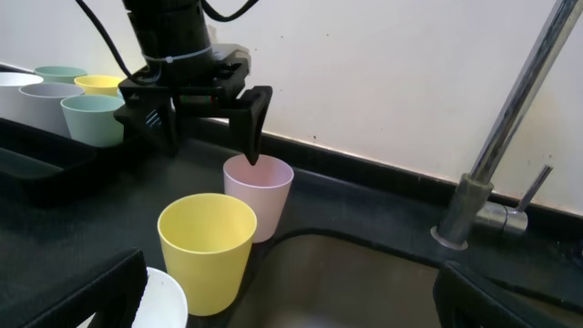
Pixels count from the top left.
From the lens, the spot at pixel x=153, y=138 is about 297 mm away.
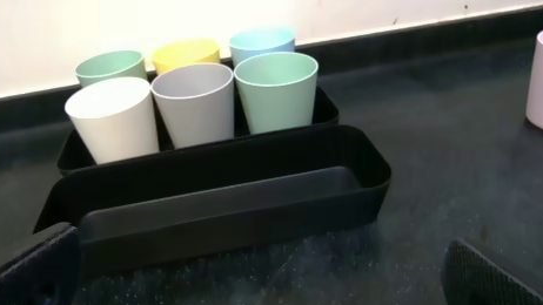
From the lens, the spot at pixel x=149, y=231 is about 257 mm away.
